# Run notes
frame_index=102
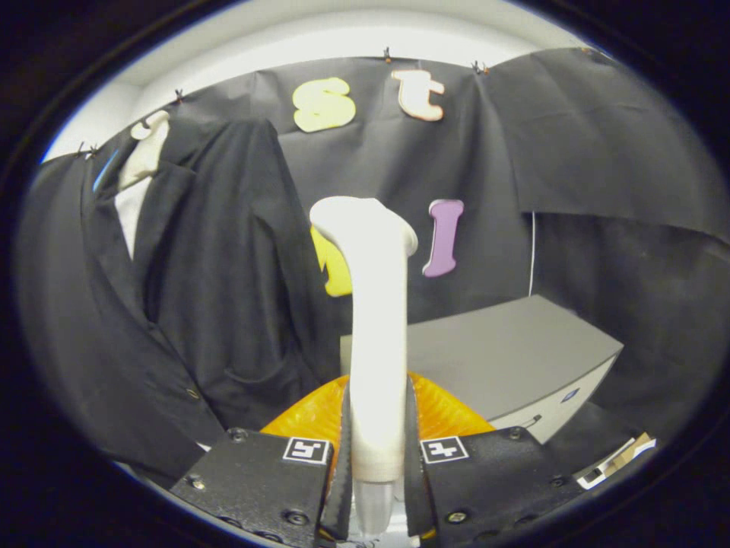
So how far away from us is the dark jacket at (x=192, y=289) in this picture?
about 262mm

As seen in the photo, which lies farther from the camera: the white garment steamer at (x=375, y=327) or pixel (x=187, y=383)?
pixel (x=187, y=383)

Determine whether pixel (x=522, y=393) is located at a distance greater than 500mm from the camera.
nope

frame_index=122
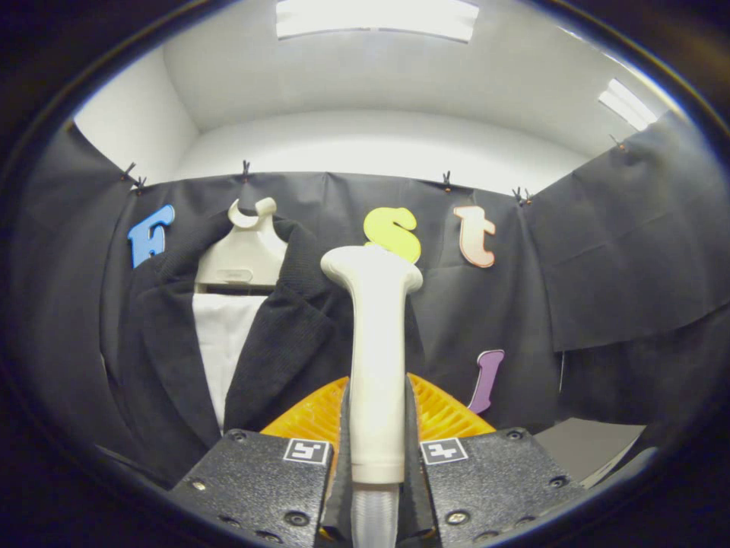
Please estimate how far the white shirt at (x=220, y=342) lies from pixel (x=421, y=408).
about 223mm

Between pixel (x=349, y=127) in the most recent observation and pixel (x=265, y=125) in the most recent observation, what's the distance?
about 582mm

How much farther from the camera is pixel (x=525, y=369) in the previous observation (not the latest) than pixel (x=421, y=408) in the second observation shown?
226mm

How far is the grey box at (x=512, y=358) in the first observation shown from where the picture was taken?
about 362mm

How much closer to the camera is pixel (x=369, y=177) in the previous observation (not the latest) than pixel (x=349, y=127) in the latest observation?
456mm

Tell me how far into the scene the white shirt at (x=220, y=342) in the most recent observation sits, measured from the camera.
about 226mm

